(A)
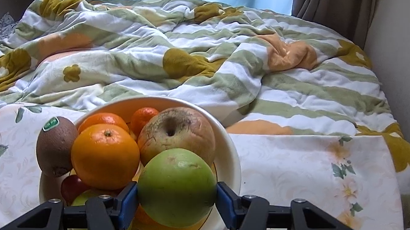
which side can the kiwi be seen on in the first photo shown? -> left
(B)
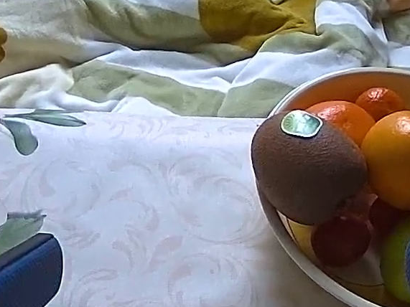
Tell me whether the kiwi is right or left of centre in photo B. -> right
